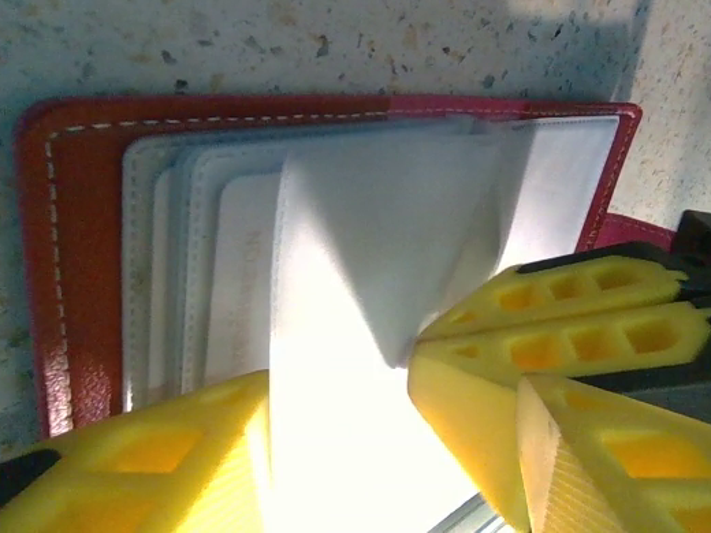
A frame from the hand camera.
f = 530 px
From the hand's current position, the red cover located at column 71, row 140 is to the left.
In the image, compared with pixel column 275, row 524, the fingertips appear higher.
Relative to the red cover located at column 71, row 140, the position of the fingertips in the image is lower.
